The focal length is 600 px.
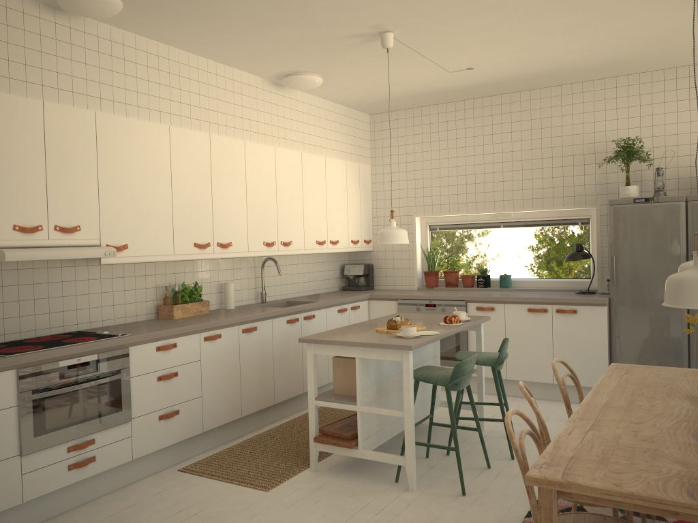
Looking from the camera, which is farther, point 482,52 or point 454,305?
point 454,305

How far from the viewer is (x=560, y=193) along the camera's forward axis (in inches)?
227

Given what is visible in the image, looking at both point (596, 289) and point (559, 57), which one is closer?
point (559, 57)

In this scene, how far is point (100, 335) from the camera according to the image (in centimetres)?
371

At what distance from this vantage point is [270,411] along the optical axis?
4934 millimetres

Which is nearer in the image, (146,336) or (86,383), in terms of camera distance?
(86,383)

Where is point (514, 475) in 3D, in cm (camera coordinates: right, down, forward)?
(102, 134, 371)

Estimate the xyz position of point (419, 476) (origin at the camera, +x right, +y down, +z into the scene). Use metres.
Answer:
(0.44, 1.36, 3.74)

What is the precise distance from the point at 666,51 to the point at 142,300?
4.49 meters

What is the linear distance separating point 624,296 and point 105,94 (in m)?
4.24

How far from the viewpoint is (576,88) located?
566 centimetres

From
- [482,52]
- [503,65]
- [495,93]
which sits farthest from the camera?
[495,93]

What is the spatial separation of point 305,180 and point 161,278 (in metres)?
1.74

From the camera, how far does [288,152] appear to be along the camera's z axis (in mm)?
5478

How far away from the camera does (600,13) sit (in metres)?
3.93

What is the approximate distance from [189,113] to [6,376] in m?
2.24

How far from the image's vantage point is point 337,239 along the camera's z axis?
616 cm

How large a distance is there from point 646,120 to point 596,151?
1.56ft

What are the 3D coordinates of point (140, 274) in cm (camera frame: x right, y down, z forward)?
(-154, 13, 446)

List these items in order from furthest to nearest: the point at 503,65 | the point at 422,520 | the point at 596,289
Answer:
the point at 596,289, the point at 503,65, the point at 422,520

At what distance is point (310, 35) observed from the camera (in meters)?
4.18

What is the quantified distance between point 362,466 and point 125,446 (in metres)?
1.48

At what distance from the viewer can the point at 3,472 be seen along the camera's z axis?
3.02 metres
